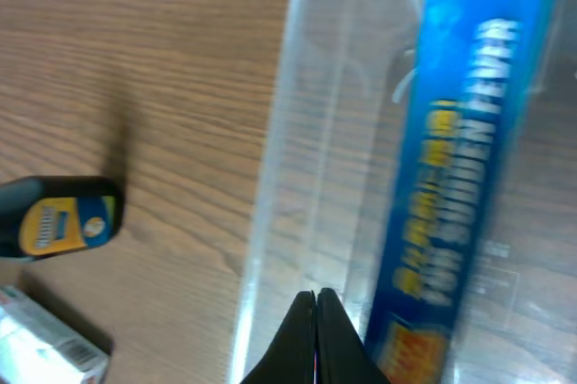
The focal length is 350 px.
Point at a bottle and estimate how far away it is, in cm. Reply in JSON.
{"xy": [48, 217], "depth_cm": 20.1}
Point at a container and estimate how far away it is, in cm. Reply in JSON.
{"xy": [561, 313], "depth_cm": 15.8}
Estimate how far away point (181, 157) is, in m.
0.233
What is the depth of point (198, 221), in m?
0.230
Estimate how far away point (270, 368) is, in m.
0.057
